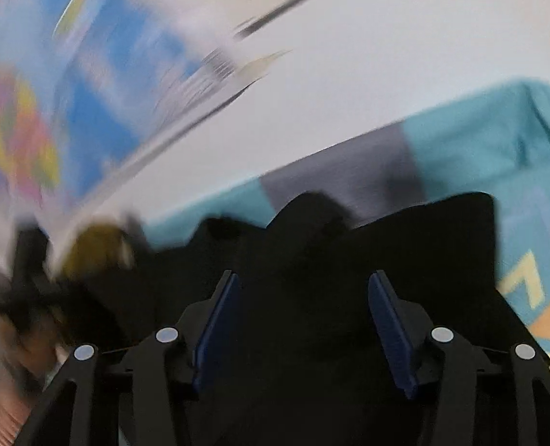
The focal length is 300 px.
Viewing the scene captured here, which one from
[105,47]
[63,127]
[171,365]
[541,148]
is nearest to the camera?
[171,365]

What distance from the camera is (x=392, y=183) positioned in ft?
0.93

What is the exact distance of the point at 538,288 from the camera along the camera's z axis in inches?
5.21

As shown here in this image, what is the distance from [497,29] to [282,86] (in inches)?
8.20

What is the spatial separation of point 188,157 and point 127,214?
20.8cm

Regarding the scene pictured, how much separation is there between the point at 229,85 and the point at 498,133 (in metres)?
0.26

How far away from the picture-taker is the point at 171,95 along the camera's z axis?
0.28 meters

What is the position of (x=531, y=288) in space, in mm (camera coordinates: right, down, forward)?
(165, 47, 136)

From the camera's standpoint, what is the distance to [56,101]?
291 mm

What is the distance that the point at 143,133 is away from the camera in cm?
32.1

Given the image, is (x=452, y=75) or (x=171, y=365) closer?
(x=171, y=365)

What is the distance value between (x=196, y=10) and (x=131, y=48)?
84 mm

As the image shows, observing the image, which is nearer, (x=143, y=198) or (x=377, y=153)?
(x=377, y=153)

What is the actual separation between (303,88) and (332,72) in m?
0.03

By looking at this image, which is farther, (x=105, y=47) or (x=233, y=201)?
(x=233, y=201)

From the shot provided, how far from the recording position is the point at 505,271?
0.16 metres

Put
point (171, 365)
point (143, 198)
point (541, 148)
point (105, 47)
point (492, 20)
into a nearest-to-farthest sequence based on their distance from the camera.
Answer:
point (171, 365) < point (492, 20) < point (541, 148) < point (105, 47) < point (143, 198)

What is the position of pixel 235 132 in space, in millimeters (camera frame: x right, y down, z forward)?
(-43, -95, 305)

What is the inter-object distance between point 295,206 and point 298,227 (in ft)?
0.07

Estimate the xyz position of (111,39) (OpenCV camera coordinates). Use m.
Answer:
(-0.173, -0.181, 0.226)

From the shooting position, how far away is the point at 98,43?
229 millimetres

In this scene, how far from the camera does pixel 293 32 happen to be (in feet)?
0.69

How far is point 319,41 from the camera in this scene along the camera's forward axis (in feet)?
0.70
